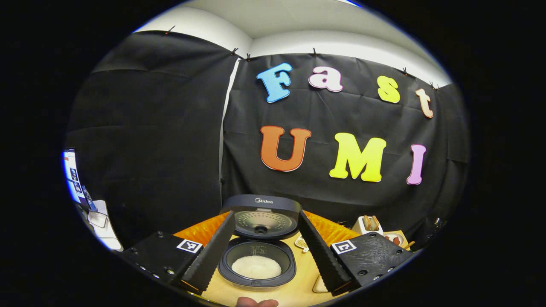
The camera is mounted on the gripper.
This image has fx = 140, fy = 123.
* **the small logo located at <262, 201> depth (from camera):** 256 millimetres
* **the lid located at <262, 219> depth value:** 313 millimetres
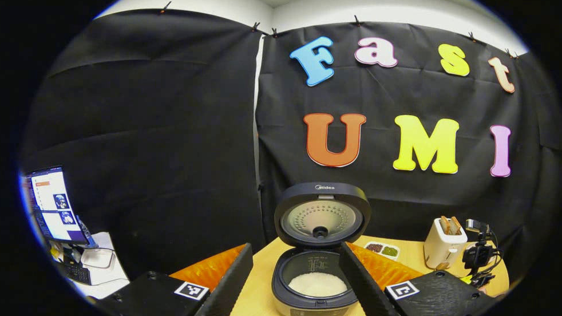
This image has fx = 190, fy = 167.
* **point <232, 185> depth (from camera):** 955 millimetres
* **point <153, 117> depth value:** 634 millimetres
